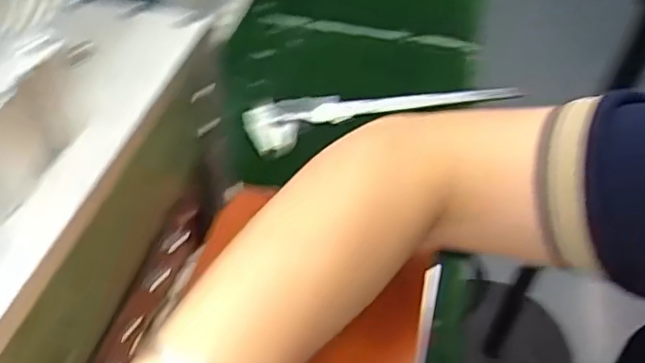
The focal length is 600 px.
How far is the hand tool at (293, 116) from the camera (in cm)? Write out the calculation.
Opposite edges: (258, 154), (517, 88)
Real size across the view ~ 28.4 cm
Size in pixels = sqrt((517 - 258)**2 + (154 - 88)**2) = 267 px
Distance from the camera = focal length * real size / size in pixels = 600 * 28.4 / 267 = 63.8 cm
